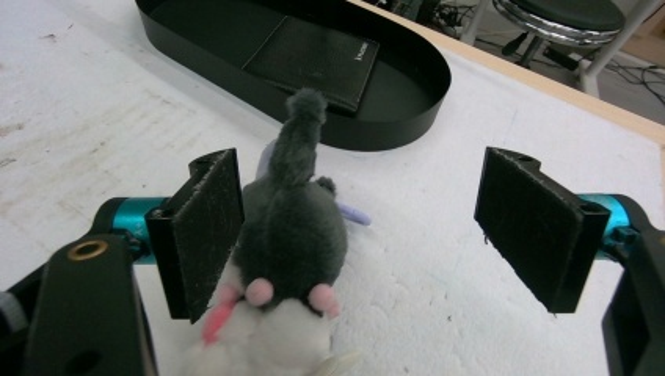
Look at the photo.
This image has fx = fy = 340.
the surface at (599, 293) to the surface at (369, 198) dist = 14.9cm.
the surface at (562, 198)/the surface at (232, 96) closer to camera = The surface at (562, 198).
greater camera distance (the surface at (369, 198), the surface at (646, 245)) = The surface at (369, 198).
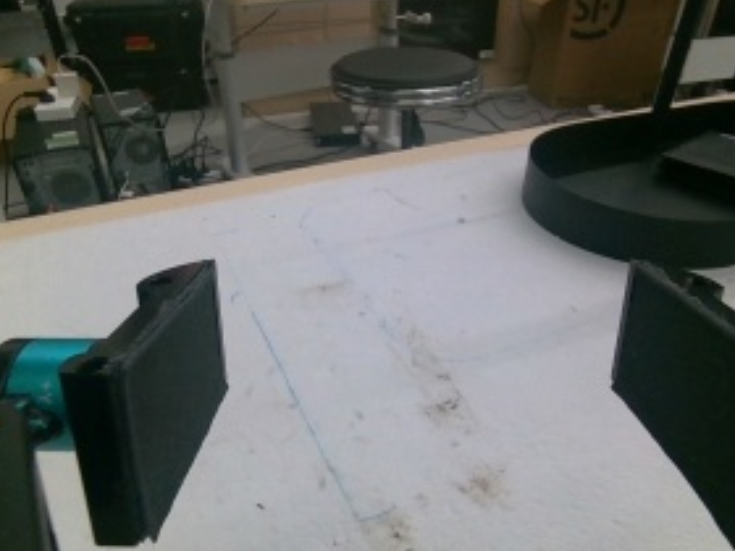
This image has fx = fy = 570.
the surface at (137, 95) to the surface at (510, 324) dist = 169.8cm.
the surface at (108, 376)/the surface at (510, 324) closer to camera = The surface at (108, 376).
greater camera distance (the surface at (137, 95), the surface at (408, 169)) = The surface at (137, 95).
